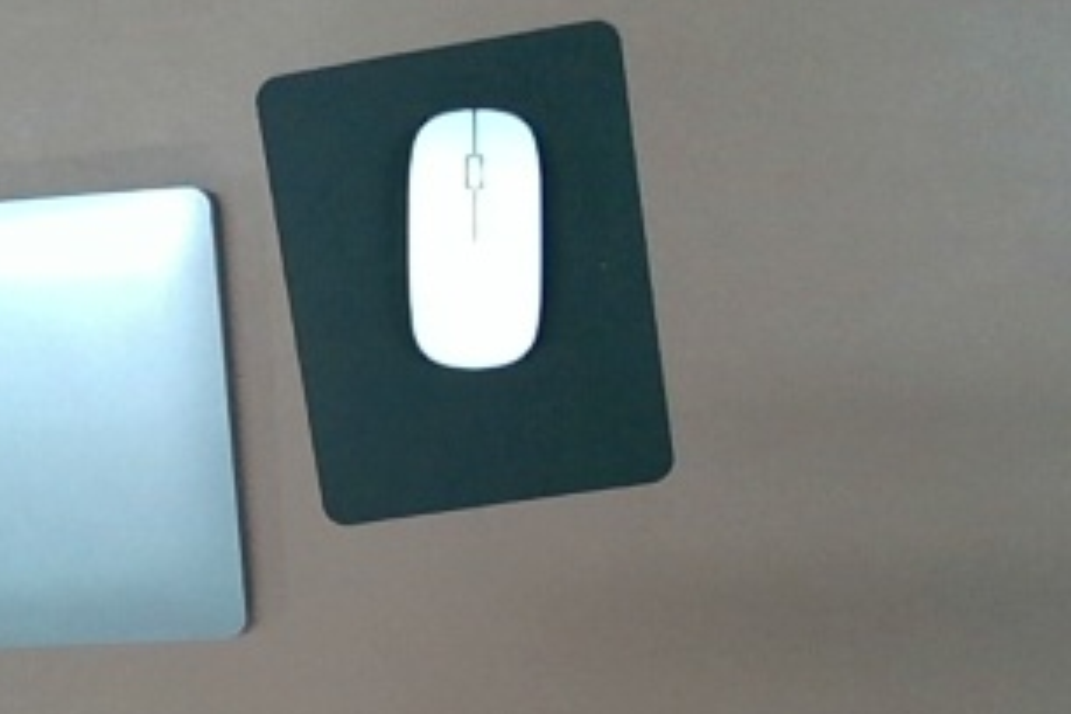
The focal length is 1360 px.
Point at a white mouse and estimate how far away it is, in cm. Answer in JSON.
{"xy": [477, 187], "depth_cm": 59.0}
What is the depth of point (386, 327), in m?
0.626
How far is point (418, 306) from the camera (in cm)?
60.5
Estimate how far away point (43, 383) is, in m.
0.635
